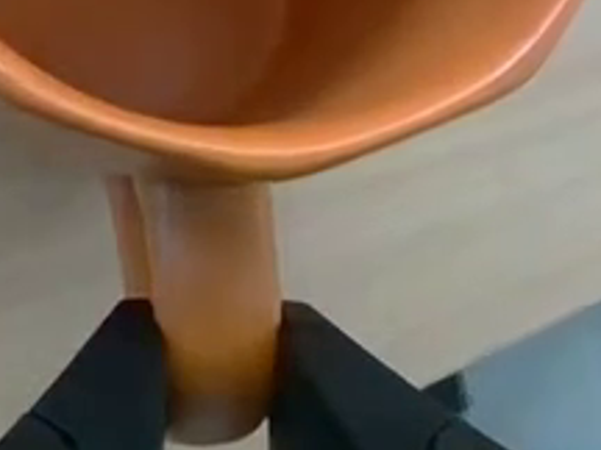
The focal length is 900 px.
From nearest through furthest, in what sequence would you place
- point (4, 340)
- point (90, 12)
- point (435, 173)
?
point (90, 12) → point (4, 340) → point (435, 173)

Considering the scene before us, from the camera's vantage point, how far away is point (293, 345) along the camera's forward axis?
3.66 inches

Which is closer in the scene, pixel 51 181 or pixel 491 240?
pixel 51 181

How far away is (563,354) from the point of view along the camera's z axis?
170.2 centimetres

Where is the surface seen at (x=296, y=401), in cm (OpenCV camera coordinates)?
(-0.1, 1.7, 8.8)

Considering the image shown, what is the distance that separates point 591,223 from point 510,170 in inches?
1.27

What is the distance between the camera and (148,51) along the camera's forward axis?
13.1 cm

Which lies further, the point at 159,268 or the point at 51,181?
the point at 51,181

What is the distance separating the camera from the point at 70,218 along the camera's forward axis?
0.201 meters

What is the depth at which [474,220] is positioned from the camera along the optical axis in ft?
0.833

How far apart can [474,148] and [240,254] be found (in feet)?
0.546

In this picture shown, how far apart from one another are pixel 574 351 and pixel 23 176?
162.7 cm

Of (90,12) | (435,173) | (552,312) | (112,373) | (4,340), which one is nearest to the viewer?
(112,373)

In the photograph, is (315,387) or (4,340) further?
(4,340)

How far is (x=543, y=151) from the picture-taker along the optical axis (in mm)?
261

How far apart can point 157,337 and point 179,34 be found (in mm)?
56

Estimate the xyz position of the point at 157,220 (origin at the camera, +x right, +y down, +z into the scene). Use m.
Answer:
(-0.015, 0.000, 0.094)

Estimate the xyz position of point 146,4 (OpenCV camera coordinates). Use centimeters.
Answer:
(-2.3, -3.3, 13.0)

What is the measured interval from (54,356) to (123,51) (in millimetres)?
98

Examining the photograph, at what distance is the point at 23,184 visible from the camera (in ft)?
0.638

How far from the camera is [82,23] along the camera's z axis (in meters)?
0.127

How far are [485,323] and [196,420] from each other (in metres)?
0.175

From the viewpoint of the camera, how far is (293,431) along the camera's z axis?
9.0cm
